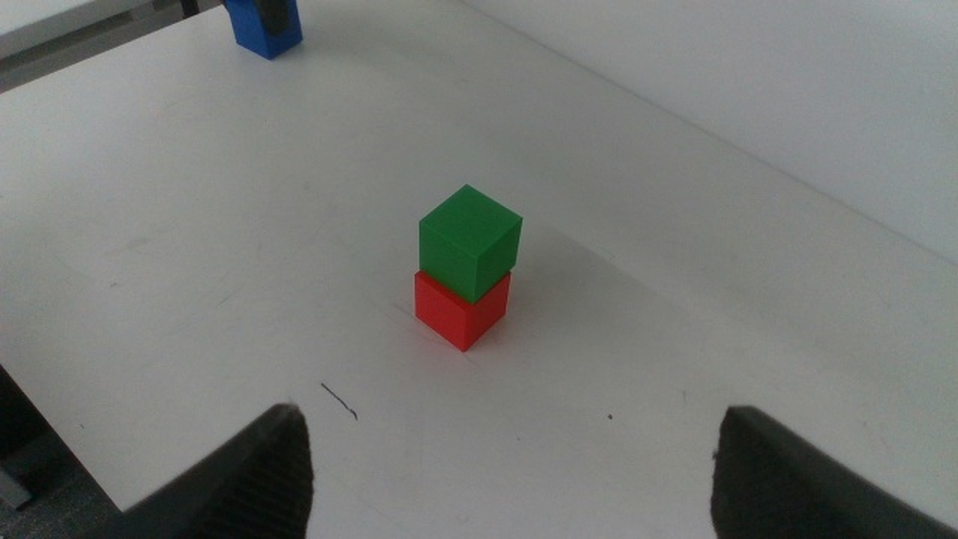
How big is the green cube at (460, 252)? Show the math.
Actual size ≈ 6.7 cm
Edges: (441, 282), (495, 201)
Size in pixels = √((495 − 441)² + (282 − 201)²) = 97 px
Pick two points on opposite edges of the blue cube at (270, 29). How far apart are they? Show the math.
Actual size ≈ 6.7 cm
Edges: (234, 29), (300, 29)
Size in pixels = 300 − 234 = 66 px
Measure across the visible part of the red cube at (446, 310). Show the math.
Actual size ≈ 6.7 cm
Edges: (414, 310), (504, 312)
Size in pixels = √((504 − 414)² + (312 − 310)²) = 90 px
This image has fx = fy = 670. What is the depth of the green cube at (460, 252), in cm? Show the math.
Distance = focal length × actual size ÷ size in pixels = 670 × 6.7 ÷ 97 = 46.3 cm
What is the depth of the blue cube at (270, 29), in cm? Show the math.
Distance = focal length × actual size ÷ size in pixels = 670 × 6.7 ÷ 66 = 68.0 cm
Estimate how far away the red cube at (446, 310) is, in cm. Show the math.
Distance = focal length × actual size ÷ size in pixels = 670 × 6.7 ÷ 90 = 49.9 cm
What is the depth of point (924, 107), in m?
0.551
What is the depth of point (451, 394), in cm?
47.3
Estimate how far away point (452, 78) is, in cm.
72.4
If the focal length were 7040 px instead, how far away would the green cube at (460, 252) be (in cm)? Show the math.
Distance = focal length × actual size ÷ size in pixels = 7040 × 6.7 ÷ 97 = 486.3 cm
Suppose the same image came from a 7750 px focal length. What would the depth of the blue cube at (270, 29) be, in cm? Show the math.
Distance = focal length × actual size ÷ size in pixels = 7750 × 6.7 ÷ 66 = 786.7 cm
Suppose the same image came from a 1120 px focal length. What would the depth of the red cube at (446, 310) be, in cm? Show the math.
Distance = focal length × actual size ÷ size in pixels = 1120 × 6.7 ÷ 90 = 83.4 cm
